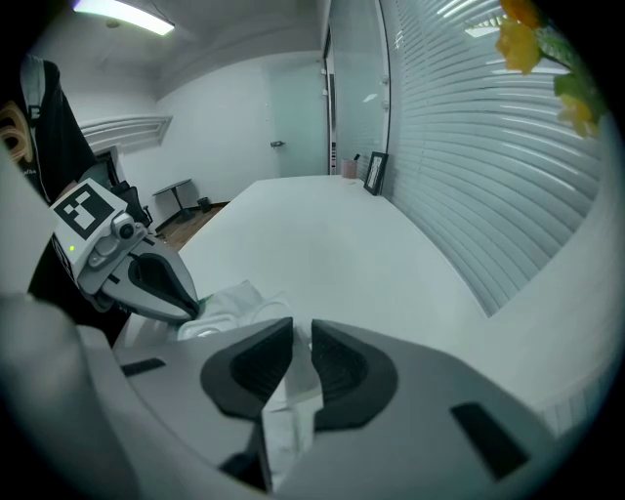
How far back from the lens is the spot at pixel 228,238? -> approx. 334 mm
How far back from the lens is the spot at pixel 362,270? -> approx. 233 mm
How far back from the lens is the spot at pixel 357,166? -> approx. 780 mm
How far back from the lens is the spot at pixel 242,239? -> approx. 325 mm
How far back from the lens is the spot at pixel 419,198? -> approx. 340 mm
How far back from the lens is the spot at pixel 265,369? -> approx. 69 mm
